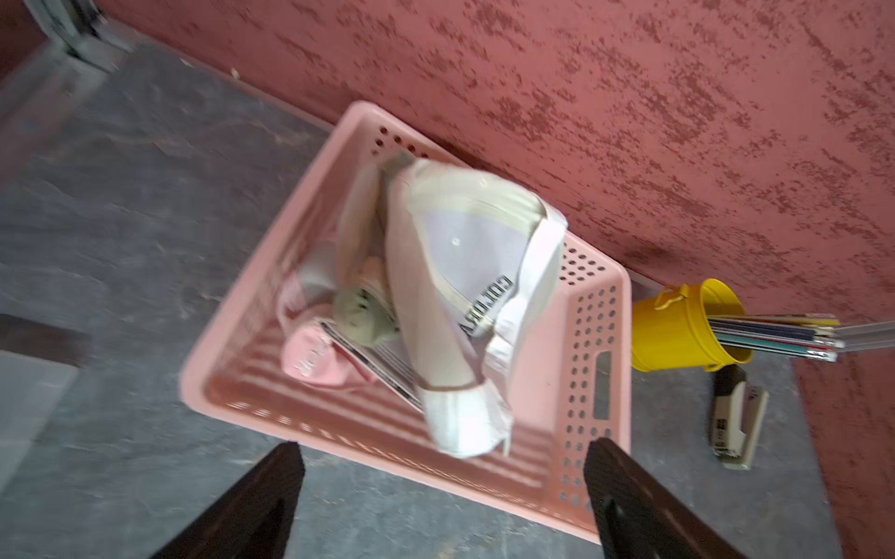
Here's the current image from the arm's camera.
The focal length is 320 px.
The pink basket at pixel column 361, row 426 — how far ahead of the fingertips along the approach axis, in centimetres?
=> 12.7 centimetres.
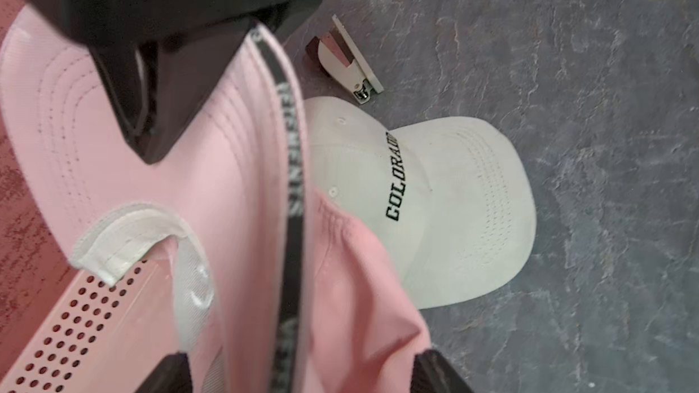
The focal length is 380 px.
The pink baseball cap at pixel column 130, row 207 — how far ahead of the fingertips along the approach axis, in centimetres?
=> 7.3 centimetres.
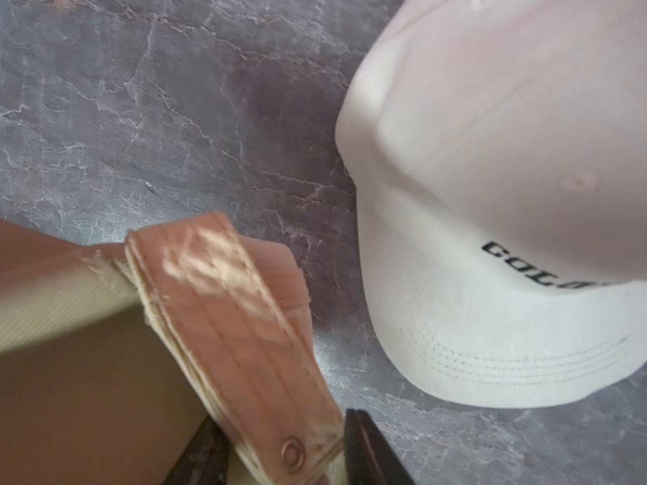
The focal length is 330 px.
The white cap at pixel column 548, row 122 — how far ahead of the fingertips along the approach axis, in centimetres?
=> 3.3 centimetres.
